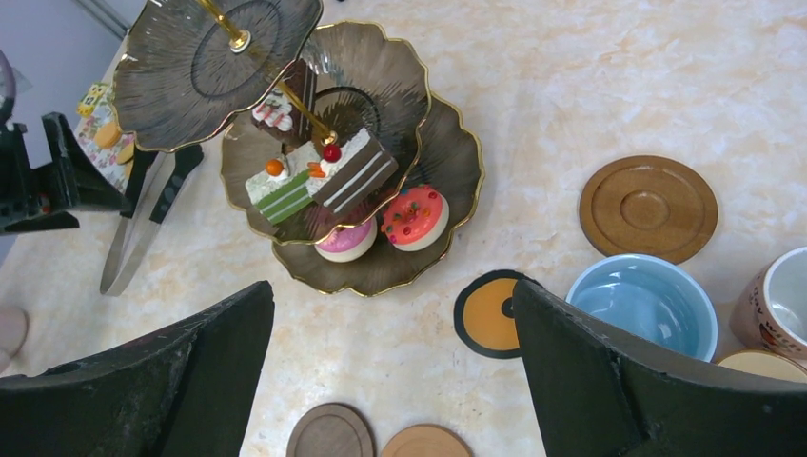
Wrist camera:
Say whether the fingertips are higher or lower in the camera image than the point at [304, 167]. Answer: Lower.
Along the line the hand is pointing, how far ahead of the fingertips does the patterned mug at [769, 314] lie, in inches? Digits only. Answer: 1.6
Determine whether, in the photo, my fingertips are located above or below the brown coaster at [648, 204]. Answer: Below.
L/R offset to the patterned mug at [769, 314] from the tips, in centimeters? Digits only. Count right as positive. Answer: +22.8
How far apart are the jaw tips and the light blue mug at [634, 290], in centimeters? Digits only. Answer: 27.2
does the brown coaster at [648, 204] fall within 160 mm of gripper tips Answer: No.
